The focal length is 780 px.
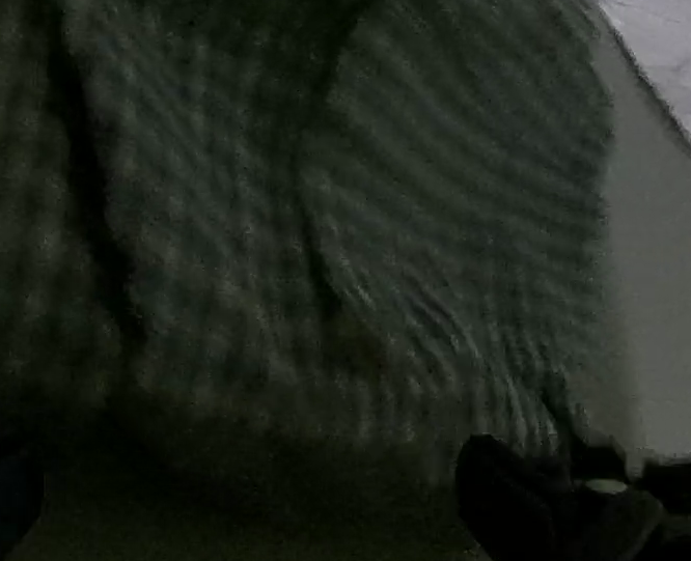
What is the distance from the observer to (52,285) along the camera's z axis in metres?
0.15

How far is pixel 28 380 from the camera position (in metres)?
0.14

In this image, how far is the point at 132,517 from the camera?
0.529ft

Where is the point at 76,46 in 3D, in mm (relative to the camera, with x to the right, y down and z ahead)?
(-56, -49, 151)

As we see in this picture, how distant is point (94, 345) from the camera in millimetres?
148

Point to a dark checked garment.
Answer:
[282,93]

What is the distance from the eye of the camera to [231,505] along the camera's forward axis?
181mm

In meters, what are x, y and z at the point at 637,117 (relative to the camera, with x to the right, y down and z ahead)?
(0.248, -0.133, 0.613)

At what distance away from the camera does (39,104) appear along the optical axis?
0.495 feet

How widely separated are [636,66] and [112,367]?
63.4 centimetres

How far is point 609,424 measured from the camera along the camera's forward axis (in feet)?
1.38

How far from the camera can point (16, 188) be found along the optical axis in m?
0.15
